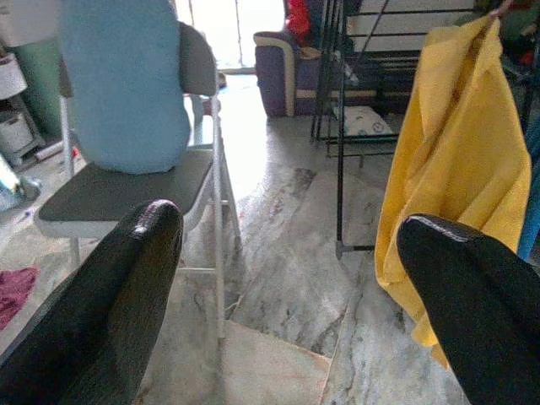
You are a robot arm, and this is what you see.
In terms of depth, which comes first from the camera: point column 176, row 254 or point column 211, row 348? point column 176, row 254
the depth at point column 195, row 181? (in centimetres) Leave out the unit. 85.6
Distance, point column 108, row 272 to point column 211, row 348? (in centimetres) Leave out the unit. 93.0
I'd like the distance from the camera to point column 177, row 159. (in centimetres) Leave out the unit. 89.3
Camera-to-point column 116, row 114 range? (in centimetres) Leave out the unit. 86.1
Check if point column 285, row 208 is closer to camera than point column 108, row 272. No
